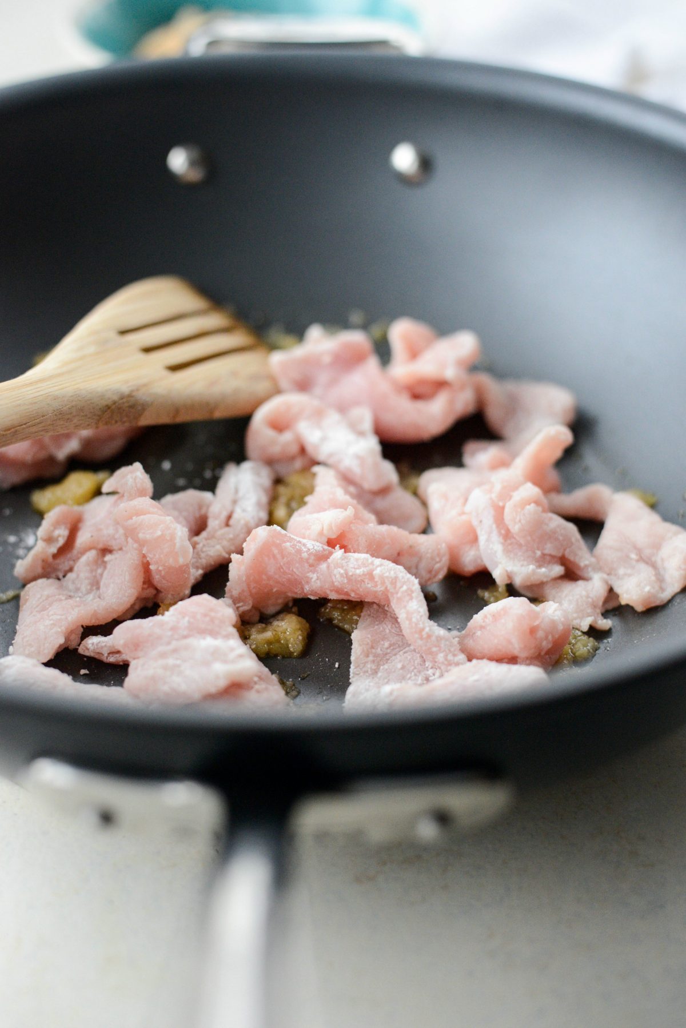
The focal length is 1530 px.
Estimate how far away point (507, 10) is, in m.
0.630
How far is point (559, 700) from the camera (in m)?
0.333
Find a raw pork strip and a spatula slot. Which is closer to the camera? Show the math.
Raw pork strip: at (333, 579), depth: about 42.6 cm
Spatula slot: at (168, 320), depth: about 50.3 cm
Comparison: 42.6 < 50.3
Answer: raw pork strip
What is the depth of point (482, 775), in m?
0.340
